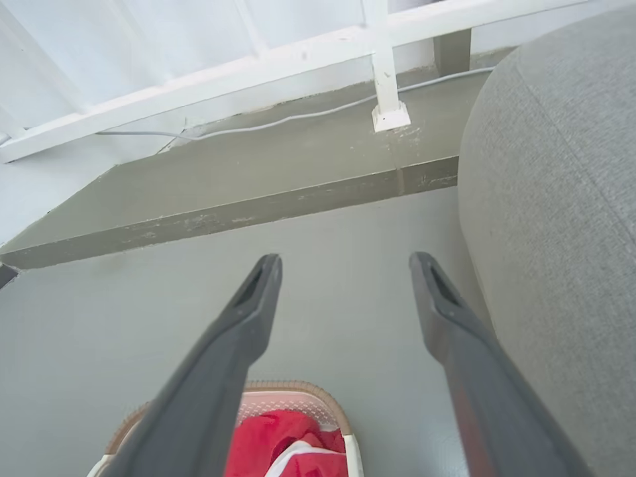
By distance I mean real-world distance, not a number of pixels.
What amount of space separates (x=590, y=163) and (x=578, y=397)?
0.465 feet

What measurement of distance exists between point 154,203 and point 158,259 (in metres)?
0.127

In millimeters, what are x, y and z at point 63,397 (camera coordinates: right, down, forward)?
(-465, 290, 595)

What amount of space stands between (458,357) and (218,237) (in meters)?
0.693

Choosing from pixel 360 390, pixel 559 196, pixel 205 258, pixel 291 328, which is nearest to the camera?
pixel 559 196

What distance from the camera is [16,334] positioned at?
73.2 centimetres

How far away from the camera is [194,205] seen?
69.0cm

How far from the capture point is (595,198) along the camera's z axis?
18.1 centimetres

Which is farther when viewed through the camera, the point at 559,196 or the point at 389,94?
the point at 389,94

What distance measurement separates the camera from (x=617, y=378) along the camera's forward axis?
0.155m

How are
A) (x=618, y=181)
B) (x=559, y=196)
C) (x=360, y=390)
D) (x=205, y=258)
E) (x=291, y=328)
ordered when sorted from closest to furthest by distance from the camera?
1. (x=618, y=181)
2. (x=559, y=196)
3. (x=360, y=390)
4. (x=291, y=328)
5. (x=205, y=258)

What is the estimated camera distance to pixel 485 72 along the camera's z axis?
679mm

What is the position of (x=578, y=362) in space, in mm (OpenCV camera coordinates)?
(153, 73, 182)

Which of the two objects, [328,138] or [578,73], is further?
[328,138]

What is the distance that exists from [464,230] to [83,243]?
82.0cm

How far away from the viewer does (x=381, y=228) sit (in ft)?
1.975

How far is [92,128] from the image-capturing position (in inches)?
26.55

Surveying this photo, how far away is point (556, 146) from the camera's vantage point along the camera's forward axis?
8.38 inches

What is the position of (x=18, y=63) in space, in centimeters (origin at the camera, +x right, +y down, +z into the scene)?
(-63.5, -37.0, 68.0)

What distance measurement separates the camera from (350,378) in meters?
0.463

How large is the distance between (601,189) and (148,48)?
0.682 meters

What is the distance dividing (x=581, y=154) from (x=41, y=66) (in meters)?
0.859

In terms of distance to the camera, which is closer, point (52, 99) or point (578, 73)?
point (578, 73)
